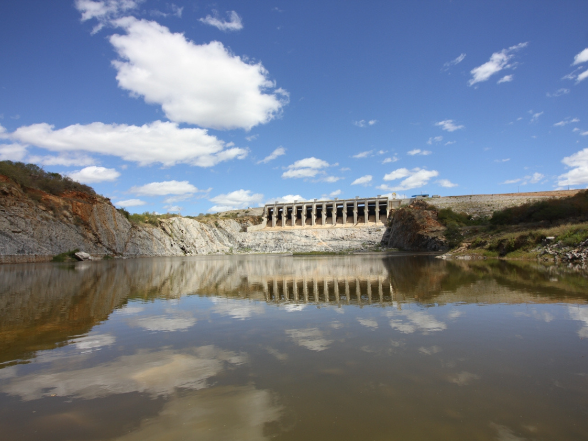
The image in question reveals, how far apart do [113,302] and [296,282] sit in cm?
739

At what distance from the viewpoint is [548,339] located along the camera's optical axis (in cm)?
570

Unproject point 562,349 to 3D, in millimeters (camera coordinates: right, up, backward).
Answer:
(4067, -1948, -5222)

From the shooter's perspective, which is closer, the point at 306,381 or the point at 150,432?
the point at 150,432

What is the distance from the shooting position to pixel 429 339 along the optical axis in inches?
229

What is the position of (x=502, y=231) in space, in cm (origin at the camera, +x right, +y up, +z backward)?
(1865, -102, -3082)

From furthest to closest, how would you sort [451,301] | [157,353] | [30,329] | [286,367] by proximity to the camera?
1. [451,301]
2. [30,329]
3. [157,353]
4. [286,367]

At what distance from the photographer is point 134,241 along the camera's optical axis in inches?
1908

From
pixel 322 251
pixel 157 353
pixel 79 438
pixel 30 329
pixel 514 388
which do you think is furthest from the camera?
pixel 322 251

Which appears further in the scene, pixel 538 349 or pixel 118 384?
pixel 538 349

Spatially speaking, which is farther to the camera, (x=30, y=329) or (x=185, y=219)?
(x=185, y=219)

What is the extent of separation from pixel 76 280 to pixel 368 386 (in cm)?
1709

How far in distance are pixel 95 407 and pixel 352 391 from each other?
2.84 metres

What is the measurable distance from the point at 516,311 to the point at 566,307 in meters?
1.33

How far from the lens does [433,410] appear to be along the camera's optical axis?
3448mm

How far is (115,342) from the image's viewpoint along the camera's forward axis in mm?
6404

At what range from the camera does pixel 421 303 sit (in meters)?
9.22

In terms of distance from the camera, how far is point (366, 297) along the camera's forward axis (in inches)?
413

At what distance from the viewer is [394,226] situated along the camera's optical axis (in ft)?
194

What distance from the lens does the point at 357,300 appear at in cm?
1022

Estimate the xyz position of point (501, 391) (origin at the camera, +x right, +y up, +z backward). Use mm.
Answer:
(2319, -1916, -3862)

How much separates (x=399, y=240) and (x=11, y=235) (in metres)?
49.3

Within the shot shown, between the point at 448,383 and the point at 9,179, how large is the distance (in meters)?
42.6
